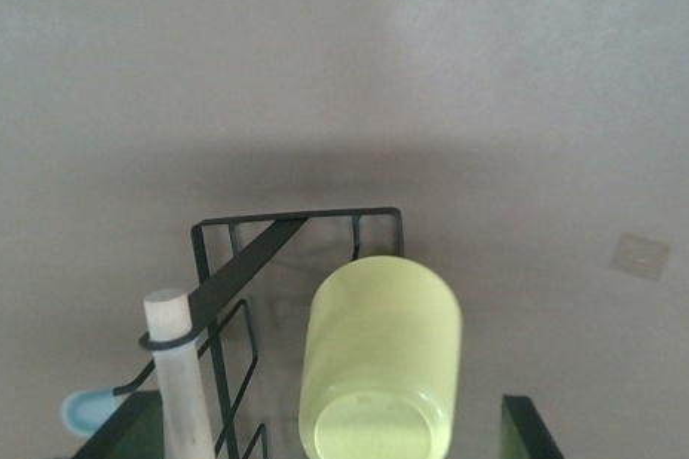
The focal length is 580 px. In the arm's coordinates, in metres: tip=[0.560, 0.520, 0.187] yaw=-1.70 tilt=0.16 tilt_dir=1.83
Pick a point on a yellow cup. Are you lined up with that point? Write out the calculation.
Yellow cup: pixel (382, 343)
Where the gripper would land: (353, 364)
Gap right in the picture ≈ 0.008 m
Gap up in the picture ≈ 0.002 m
Picture right, in the arm's axes = (cos(yaw), sin(yaw)) = (cos(-1.70), sin(-1.70)) = (-0.129, -0.992)
Picture up, in the arm's axes = (-sin(yaw), cos(yaw)) = (0.992, -0.129)
Move = gap right × picture right + gap up × picture up = 0.008 × (-0.129, -0.992) + 0.002 × (0.992, -0.129) = (0.001, -0.008) m
Goal = tip + move = (0.560, 0.520) + (0.001, -0.008) = (0.561, 0.512) m
Distance to move = √(0.001² + (-0.008)²) = 0.008 m
Lined up (within 0.02 m)? 0.008 < 0.02, so yes
